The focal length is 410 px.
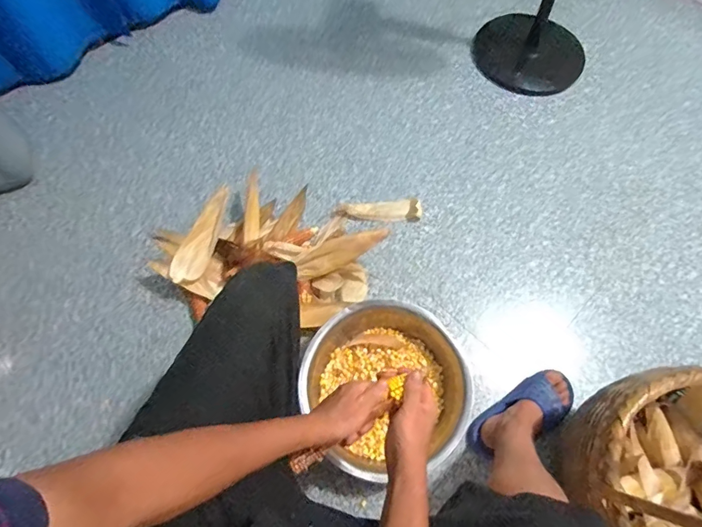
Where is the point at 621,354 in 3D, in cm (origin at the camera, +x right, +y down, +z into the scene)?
(62.3, 21.0, 90.6)

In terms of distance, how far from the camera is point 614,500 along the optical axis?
537 millimetres

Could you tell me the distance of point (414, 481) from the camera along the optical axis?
1.529 ft

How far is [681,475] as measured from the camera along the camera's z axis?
64.5 centimetres

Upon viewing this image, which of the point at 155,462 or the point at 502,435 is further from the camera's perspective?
the point at 502,435

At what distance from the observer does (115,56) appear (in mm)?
1225

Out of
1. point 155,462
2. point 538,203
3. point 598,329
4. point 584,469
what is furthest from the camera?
point 538,203

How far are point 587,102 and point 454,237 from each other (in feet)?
2.069

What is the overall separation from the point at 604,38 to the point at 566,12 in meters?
0.162

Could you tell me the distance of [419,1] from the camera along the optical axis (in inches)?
53.90

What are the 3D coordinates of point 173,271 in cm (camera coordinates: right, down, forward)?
(-39.4, 1.8, 92.2)

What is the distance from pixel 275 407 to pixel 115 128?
102.0 centimetres

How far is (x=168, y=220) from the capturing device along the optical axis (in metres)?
1.049

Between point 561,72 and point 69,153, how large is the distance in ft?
4.773

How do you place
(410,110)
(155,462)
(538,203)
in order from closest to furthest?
(155,462)
(538,203)
(410,110)

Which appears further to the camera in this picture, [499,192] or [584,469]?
[499,192]

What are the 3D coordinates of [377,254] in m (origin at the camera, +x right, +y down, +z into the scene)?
(0.067, -0.023, 1.015)

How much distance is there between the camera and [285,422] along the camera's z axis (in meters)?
0.489

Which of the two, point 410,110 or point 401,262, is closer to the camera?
point 401,262

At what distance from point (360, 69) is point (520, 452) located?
1.105 meters

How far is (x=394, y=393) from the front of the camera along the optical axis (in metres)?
0.559

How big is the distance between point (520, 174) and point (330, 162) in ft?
1.729

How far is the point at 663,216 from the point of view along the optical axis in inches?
40.72
